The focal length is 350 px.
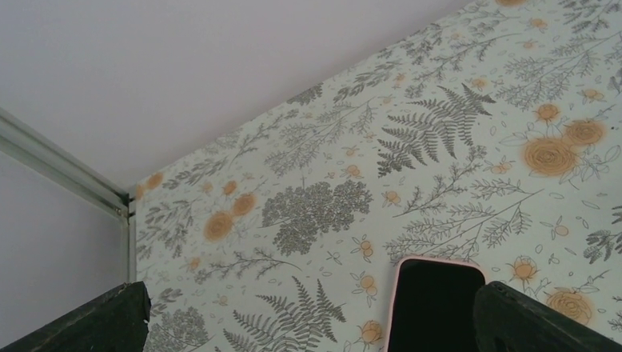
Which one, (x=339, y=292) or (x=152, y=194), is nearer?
(x=339, y=292)

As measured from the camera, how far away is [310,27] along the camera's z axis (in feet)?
1.493

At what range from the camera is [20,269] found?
349 mm

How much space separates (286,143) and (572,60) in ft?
1.120

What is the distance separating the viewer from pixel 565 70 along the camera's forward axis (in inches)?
15.00

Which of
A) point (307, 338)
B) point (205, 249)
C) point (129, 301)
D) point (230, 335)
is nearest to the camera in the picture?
point (129, 301)

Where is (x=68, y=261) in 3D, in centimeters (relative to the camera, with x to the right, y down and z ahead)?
(-29.5, 10.3, 40.9)

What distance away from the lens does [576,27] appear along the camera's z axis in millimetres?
408

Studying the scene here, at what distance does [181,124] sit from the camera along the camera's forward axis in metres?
0.497

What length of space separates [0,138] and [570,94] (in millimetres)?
636

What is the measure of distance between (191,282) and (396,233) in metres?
0.237

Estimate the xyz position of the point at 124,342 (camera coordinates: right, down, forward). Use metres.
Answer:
(-0.046, 0.040, 0.083)

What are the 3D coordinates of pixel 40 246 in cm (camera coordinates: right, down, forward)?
(-30.8, 7.9, 38.2)

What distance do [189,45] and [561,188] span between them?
0.425 metres

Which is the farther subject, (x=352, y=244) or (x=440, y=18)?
(x=440, y=18)

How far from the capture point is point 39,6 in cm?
34.0

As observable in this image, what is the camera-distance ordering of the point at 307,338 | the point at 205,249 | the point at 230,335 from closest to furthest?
the point at 307,338 < the point at 230,335 < the point at 205,249

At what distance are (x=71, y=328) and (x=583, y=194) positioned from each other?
375 mm

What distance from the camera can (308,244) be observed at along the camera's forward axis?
370 millimetres

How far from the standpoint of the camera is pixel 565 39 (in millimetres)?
403

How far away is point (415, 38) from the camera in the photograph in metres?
0.491

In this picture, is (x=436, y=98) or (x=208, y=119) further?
(x=208, y=119)

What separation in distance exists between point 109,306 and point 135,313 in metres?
0.012
